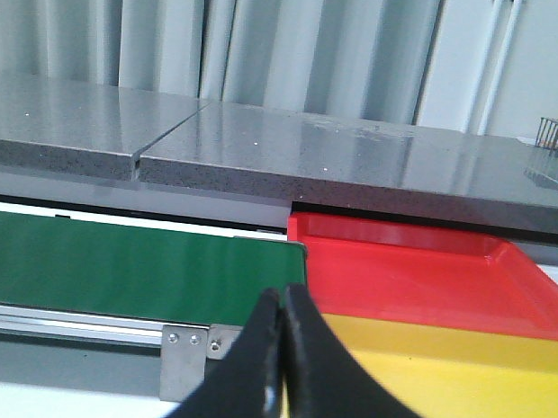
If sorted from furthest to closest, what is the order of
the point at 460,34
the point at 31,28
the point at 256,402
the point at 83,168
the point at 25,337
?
the point at 31,28
the point at 460,34
the point at 83,168
the point at 25,337
the point at 256,402

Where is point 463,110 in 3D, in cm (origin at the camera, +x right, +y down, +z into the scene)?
(49.9, -26.9, 120.3)

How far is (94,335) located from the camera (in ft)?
1.07

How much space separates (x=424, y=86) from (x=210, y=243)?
96.8 centimetres

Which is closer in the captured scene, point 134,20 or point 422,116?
point 134,20

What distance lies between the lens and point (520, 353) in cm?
42.2

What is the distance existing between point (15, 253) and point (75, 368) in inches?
4.39

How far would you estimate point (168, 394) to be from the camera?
0.34 m

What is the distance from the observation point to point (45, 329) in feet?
1.06

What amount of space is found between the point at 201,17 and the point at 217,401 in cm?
119.9

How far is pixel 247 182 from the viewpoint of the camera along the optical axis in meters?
0.62

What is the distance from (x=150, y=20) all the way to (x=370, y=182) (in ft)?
2.76

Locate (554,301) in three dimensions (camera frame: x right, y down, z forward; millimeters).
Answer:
(310, 104, 505)

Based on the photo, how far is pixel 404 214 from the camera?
636 mm

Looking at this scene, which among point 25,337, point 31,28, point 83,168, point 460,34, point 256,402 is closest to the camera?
point 256,402

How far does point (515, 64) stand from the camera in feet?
3.77

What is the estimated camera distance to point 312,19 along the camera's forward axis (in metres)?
1.14

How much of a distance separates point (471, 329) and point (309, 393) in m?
0.40

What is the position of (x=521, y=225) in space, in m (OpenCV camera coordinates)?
(0.342, 0.023, 0.629)

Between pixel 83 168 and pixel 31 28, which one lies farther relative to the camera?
pixel 31 28

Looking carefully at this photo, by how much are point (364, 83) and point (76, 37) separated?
78.1 cm

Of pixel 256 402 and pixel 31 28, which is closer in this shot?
pixel 256 402

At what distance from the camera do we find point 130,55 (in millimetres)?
1173
